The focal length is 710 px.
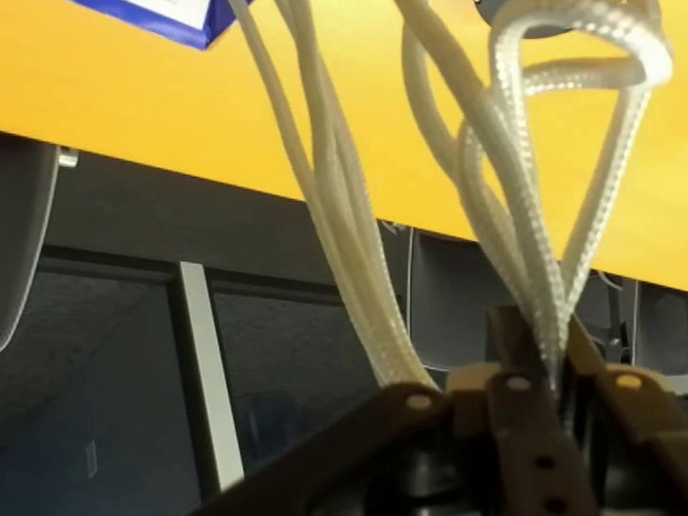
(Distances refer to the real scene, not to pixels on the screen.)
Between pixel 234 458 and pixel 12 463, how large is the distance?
1.603 metres

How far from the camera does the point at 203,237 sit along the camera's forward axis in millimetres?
2439

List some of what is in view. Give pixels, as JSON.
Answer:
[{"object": "white ropes", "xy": [472, 88]}]

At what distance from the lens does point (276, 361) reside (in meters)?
3.130

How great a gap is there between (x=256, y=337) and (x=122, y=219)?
2.752 ft

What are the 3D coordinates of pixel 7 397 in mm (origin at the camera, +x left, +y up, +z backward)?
(1343, -562, -2993)

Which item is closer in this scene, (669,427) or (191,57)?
(669,427)

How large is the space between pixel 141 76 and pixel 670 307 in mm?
1606

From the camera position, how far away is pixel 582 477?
0.093m

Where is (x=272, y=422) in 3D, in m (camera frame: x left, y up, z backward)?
(0.317, -0.742, -3.259)

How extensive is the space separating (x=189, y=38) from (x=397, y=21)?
1.190ft

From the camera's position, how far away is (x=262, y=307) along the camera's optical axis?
2.721m

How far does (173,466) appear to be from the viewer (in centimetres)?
236.4

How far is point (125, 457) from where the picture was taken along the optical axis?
8.523 ft

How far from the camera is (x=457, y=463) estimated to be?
0.396ft

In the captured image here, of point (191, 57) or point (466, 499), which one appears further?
point (191, 57)

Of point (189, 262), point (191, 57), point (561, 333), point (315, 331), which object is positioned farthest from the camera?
point (315, 331)

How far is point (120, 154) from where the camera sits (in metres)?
0.791
